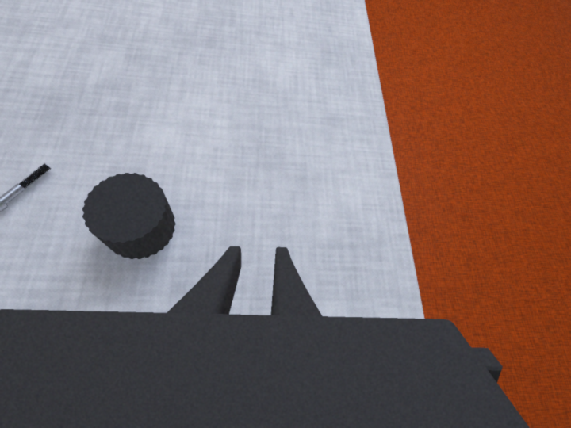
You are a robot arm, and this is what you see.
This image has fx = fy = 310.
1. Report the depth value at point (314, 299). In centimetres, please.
18.4 cm
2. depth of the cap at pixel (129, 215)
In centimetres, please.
16.0 cm
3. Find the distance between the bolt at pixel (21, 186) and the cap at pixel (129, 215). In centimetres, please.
7.9 cm
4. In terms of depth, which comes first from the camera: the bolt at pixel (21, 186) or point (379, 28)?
the bolt at pixel (21, 186)
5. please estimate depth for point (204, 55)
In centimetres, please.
25.2 cm
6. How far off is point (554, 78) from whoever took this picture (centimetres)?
148.2 cm
